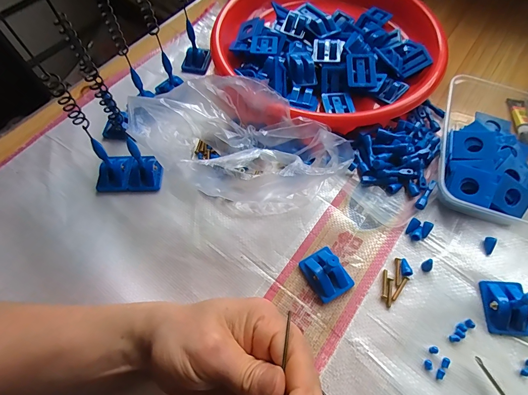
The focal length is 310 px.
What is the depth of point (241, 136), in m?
0.285
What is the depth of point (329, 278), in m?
0.271
